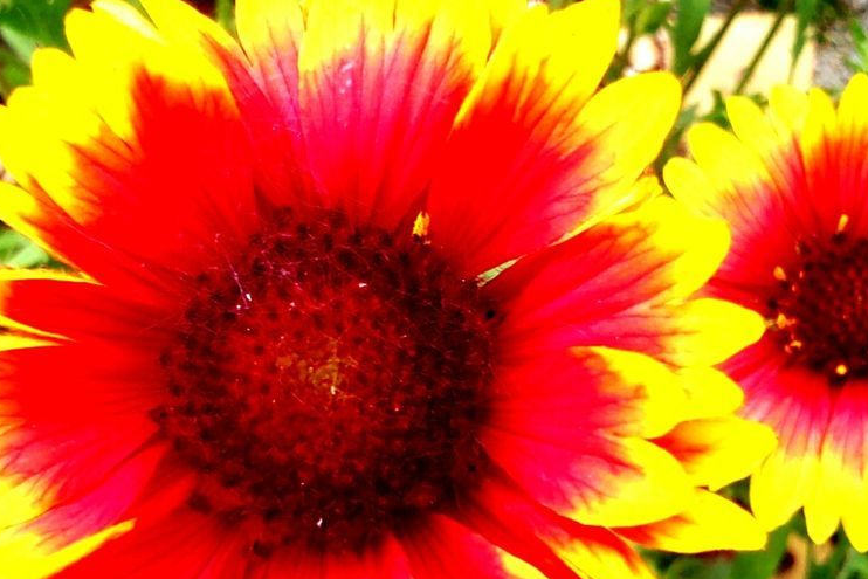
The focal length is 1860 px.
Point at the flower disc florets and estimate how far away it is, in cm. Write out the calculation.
Pixel: (330, 384)
Opposite edges: (255, 549), (405, 238)
Apparent size = √((405 − 255)² + (549 − 238)²) = 345 px
Real size ≈ 3.5 cm
Depth = focal length × real size ÷ apparent size = 1860 × 3.5 ÷ 345 = 18.9 cm
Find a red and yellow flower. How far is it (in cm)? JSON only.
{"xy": [330, 385], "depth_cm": 18.3}
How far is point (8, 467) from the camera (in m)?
0.181
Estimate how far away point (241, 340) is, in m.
0.188
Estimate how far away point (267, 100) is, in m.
0.190
